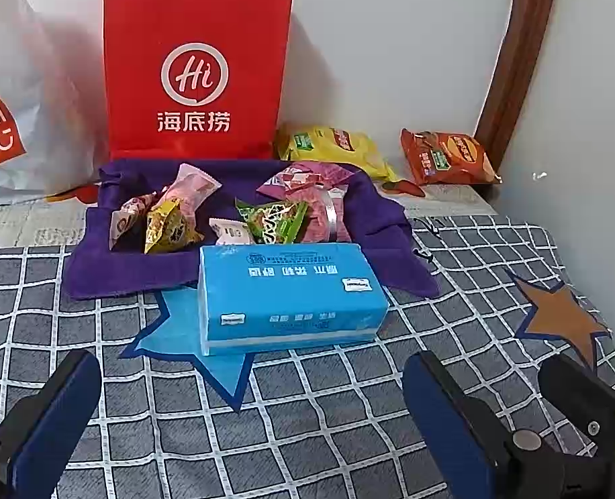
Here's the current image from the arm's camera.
Which sits closer to the camera, pixel [395, 130] or the yellow chip bag at [338, 148], in this frame?
The yellow chip bag at [338, 148], it seems.
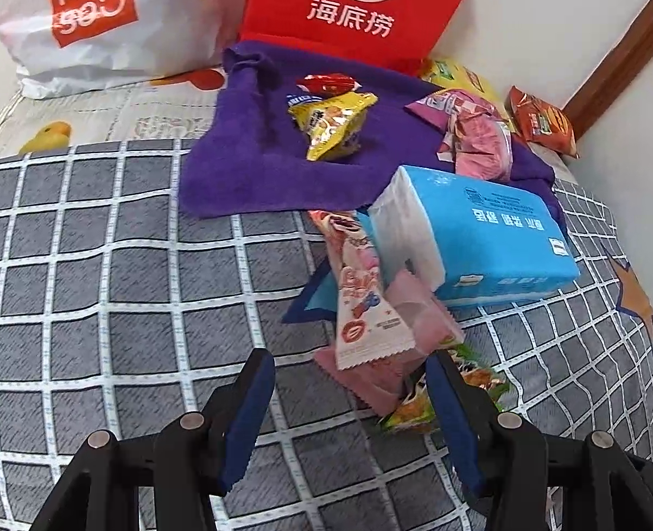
Which sits closer to the camera, the blue tissue pack at [487, 231] or the checked bedspread at [85, 274], in this frame?
The checked bedspread, it seems.
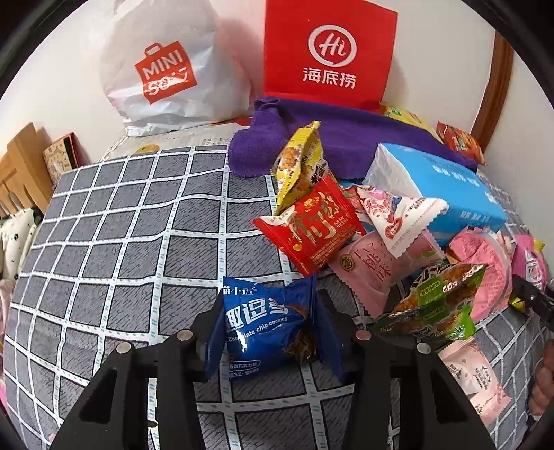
Which sits closer to the camera, pixel [244, 331] or pixel [363, 164], in this frame?
Pixel [244, 331], it seems.
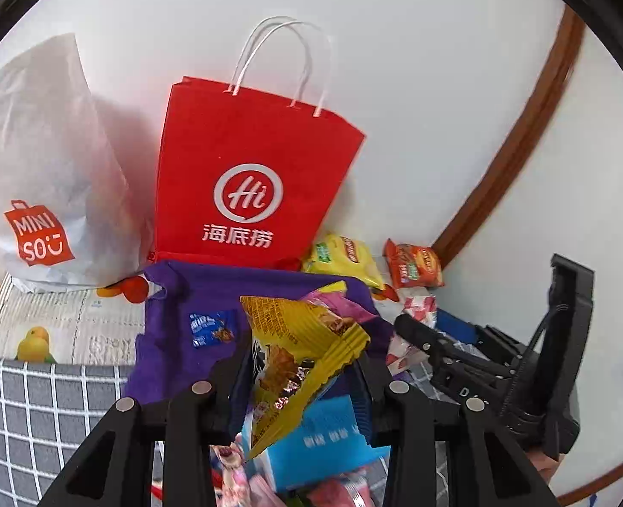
Which sits closer to the camera, pixel [217, 314] or the crinkly yellow snack packet at [299, 350], in this frame?
The crinkly yellow snack packet at [299, 350], it seems.
